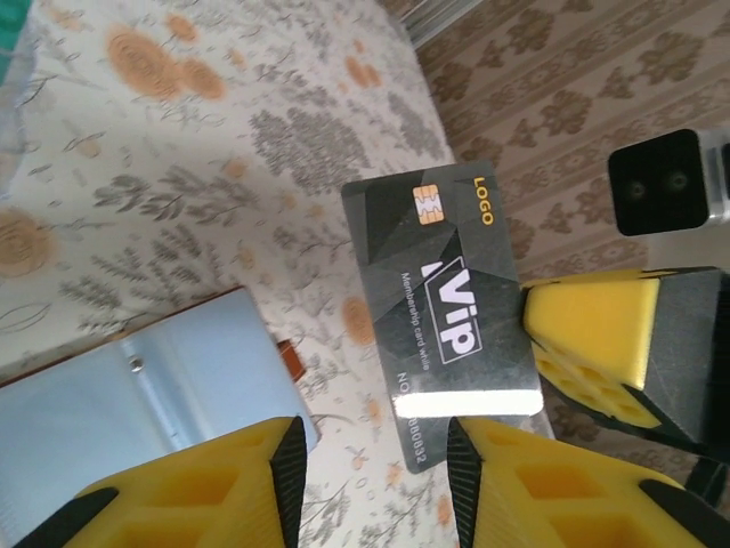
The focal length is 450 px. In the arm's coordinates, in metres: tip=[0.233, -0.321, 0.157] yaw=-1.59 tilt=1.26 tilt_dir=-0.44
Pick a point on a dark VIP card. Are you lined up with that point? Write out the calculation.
Dark VIP card: pixel (439, 315)
Where the gripper would land if lowered vertically: (85, 501)
Gap right in the image: about 0.027 m
Gap up in the image: about 0.040 m
Image right, in the arm's axes = (cos(yaw), sin(yaw)) = (cos(-1.59), sin(-1.59)) = (-0.019, -1.000)
Image up, in the arm's axes = (-sin(yaw), cos(yaw)) = (1.000, -0.019)
Move = gap right * image right + gap up * image up = 0.027 * (-0.019, -1.000) + 0.040 * (1.000, -0.019) = (0.039, -0.028) m
Target = tip + move = (0.233, -0.321) + (0.039, -0.028) = (0.272, -0.349) m
Distance to move = sqrt(0.039^2 + (-0.028)^2) = 0.048 m
Lined up (within 0.02 m)? 0.048 >= 0.02, so no
